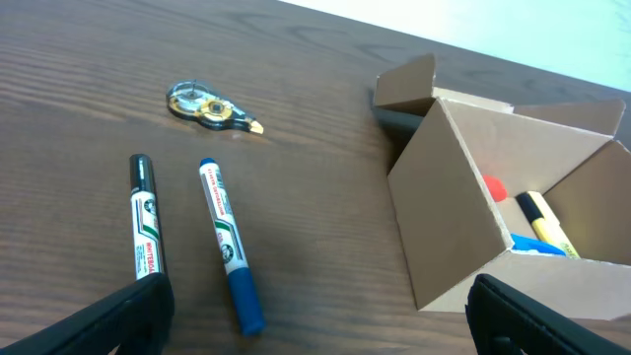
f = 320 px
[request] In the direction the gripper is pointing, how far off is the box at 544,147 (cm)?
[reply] It's 21.1 cm.
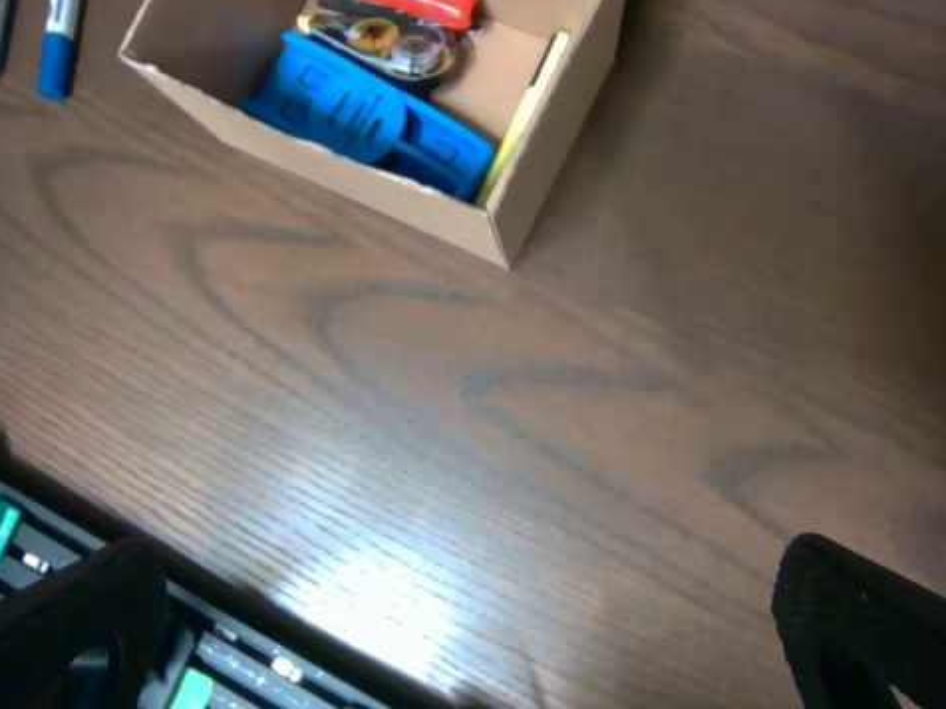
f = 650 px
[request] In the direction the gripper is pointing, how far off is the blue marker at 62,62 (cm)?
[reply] It's 36.1 cm.
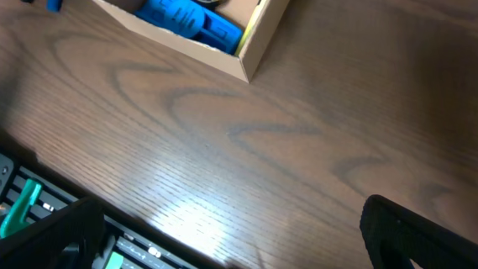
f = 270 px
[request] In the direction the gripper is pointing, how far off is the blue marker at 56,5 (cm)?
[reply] It's 35.2 cm.
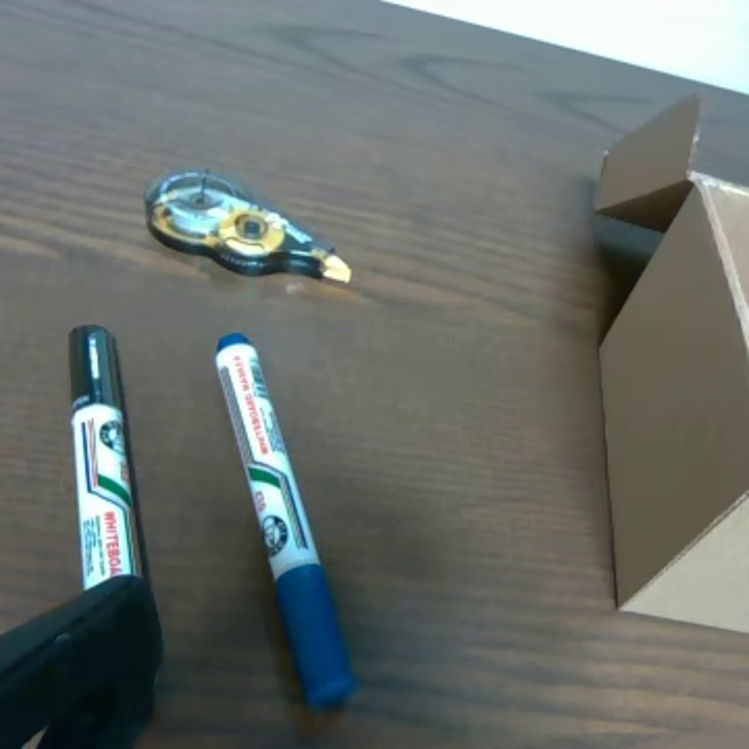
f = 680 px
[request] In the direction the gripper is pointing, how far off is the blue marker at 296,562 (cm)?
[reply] It's 9.0 cm.
